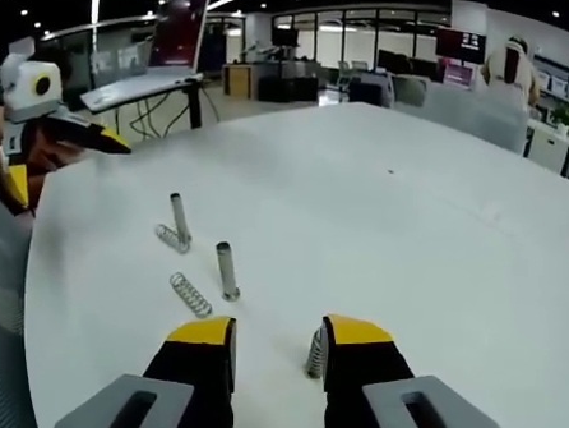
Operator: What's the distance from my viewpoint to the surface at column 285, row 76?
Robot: Roughly 469.7 cm.
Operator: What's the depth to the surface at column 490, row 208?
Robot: Roughly 38.1 cm from the viewpoint.
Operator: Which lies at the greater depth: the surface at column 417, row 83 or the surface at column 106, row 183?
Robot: The surface at column 417, row 83 is the more distant one.
